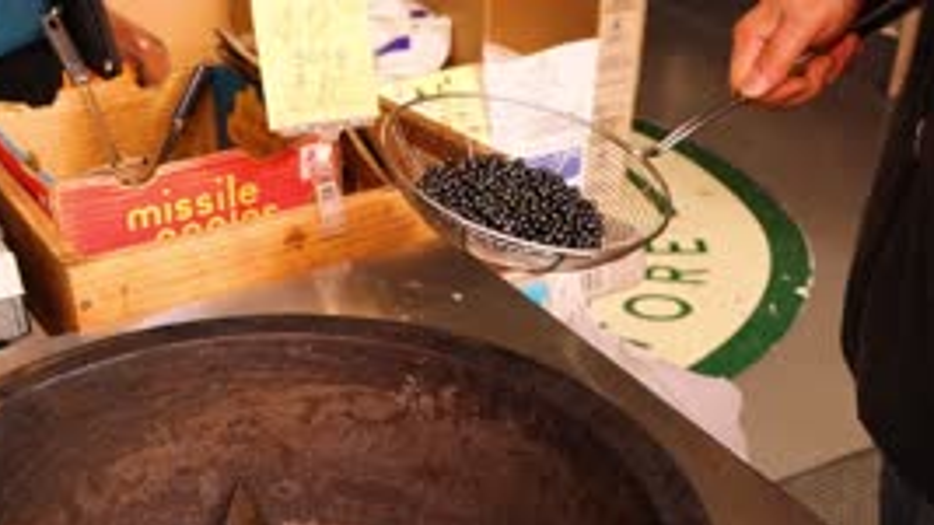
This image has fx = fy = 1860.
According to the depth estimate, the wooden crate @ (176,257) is 1.51 metres from the camera.
